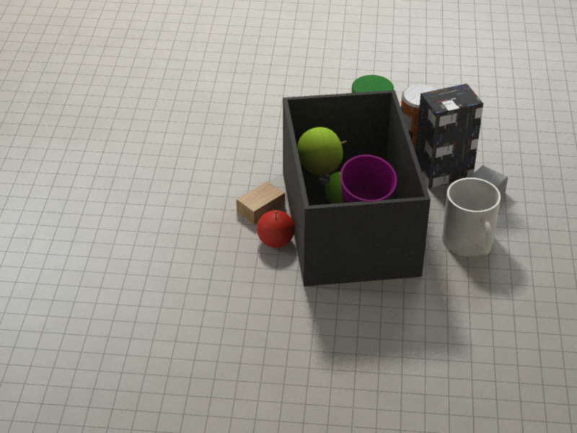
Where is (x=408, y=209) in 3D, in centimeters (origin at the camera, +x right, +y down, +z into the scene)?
(19.0, -1.1, 184.7)

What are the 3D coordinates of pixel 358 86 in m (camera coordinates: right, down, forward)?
(0.130, -0.239, 2.154)

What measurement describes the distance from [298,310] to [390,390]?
8.50 inches

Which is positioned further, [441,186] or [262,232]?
[441,186]

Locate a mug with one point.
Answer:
(469, 224)

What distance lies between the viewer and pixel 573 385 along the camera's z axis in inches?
69.88

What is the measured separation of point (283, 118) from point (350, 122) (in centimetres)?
12.4

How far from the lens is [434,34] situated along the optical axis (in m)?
2.512

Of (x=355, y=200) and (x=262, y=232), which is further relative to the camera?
(x=262, y=232)

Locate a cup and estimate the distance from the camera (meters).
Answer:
(367,179), 1.919 meters

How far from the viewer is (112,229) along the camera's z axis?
203.6 centimetres

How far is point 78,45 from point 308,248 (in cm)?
87.1

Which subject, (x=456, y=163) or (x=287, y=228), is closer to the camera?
(x=287, y=228)

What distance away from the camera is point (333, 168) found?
6.574ft

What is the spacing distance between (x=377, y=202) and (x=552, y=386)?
38.8 cm

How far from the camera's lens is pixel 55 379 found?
1.780 meters

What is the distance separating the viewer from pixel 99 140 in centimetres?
222.8

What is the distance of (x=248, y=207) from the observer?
2.035m

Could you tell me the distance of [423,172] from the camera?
6.984 ft
